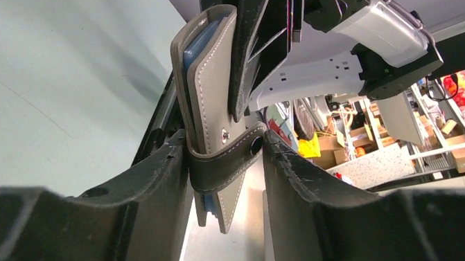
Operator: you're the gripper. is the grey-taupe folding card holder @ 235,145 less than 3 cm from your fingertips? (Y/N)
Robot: Y
